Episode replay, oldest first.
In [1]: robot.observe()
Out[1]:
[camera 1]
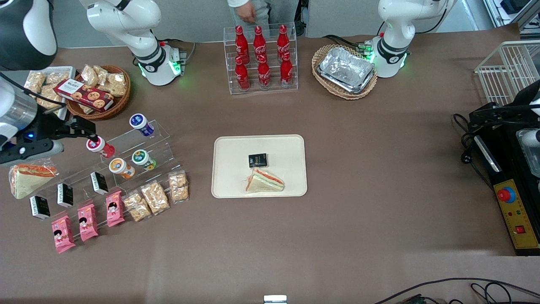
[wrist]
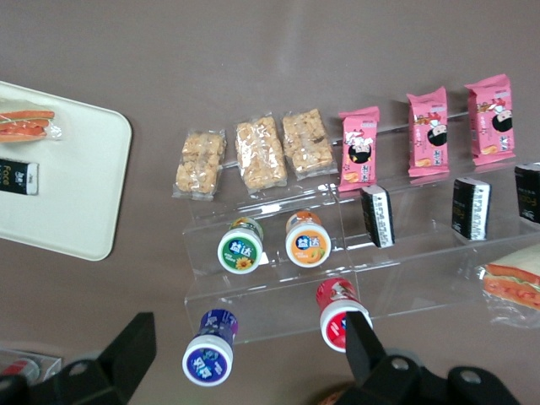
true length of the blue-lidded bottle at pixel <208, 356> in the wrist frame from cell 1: 9cm.
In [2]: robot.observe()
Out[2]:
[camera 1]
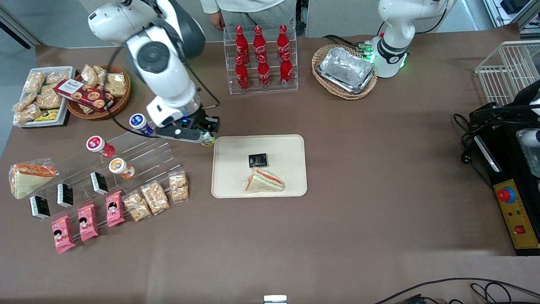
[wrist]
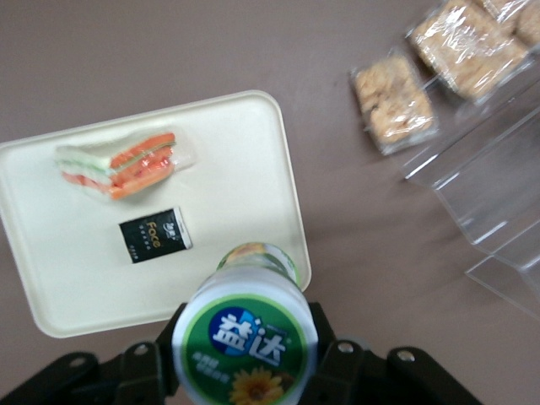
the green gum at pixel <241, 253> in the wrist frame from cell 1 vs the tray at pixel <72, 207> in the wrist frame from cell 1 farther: The tray.
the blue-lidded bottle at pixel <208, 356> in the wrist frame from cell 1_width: 5cm.
